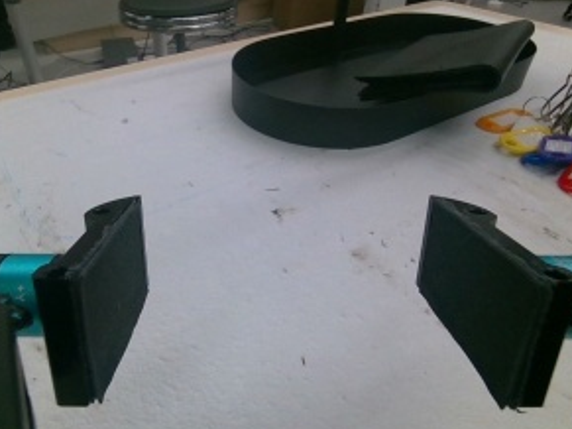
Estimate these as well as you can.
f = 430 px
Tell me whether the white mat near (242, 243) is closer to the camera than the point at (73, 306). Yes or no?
no

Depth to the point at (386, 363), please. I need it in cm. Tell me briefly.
The z-distance from the camera to the point at (386, 363) is 16.9 centimetres.

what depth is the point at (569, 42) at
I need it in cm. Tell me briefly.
Along the camera's viewing axis, the point at (569, 42) is 51.2 centimetres out.

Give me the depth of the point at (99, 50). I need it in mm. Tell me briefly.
The point at (99, 50) appears at a camera distance of 2167 millimetres.

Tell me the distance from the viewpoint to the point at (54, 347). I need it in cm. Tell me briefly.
Measured from the camera, the point at (54, 347) is 6.7 centimetres away.

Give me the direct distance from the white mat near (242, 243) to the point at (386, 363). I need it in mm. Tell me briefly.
The estimated distance from the point at (386, 363) to the white mat near (242, 243) is 88 millimetres.

